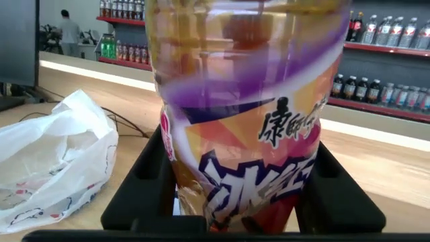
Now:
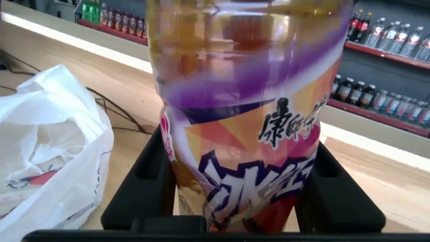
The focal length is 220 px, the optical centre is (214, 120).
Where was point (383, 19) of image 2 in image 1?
[374, 16]
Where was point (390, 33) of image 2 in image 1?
[384, 28]
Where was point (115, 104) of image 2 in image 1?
[123, 118]
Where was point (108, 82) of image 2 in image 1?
[119, 102]
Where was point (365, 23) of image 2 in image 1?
[357, 23]
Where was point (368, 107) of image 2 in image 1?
[377, 102]
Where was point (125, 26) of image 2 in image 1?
[137, 57]
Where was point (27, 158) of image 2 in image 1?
[61, 157]
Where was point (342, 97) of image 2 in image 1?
[348, 95]
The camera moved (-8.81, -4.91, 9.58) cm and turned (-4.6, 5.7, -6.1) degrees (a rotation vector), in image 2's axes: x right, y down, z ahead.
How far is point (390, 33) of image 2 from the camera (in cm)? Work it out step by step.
Match in image 1: (384, 28)
Lens distortion: small
With the camera's turn undone = (384, 28) rotated by (4.6, -5.7, 6.1) degrees = (365, 31)
Shift in x = 365 - 390 = -25 px
Pixels from centre = 365 - 214 = 151 px
Depth = (focal length * move right - pixels from centre * move ahead) / shift = (220 * (-8.81) - 151 * 9.58) / (-25) = (-1938.2 - 1446.58) / (-25) = -3384.78 / (-25) = 135.4 cm
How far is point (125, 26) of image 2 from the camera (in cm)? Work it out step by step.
Match in image 1: (137, 57)
Lens distortion: small
With the camera's turn undone = (137, 57) rotated by (4.6, -5.7, 6.1) degrees = (118, 25)
Shift in x = 118 - 125 = -7 px, too small to triangulate
Estimated depth: about 180.2 cm
